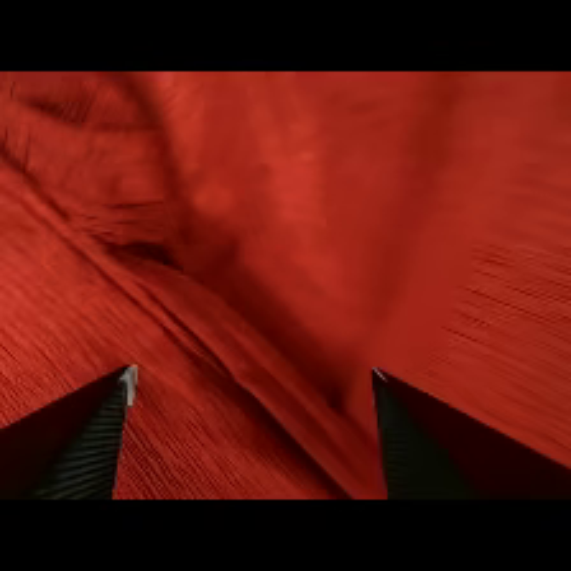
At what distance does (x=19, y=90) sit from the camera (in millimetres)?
269

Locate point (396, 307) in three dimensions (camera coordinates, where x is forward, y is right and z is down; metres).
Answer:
(0.237, 0.061, -0.004)

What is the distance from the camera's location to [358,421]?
0.837 feet

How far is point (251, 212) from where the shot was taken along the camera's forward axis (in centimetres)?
24.6

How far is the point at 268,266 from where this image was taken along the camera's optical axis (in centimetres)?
24.7

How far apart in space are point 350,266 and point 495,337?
0.062m

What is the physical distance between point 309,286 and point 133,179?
3.67 inches

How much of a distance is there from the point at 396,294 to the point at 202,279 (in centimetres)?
8.4

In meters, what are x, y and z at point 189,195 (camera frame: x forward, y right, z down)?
(0.253, -0.025, -0.053)

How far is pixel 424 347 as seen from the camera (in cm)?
23.6

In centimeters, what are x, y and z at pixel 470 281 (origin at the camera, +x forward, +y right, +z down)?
(22.3, 8.5, -1.3)

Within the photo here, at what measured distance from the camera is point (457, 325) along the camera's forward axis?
0.751 feet

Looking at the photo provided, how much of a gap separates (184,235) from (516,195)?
0.133 metres

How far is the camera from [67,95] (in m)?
0.264

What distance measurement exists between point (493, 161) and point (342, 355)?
9.5cm

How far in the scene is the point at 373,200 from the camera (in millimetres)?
232

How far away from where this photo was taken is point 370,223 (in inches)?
9.24
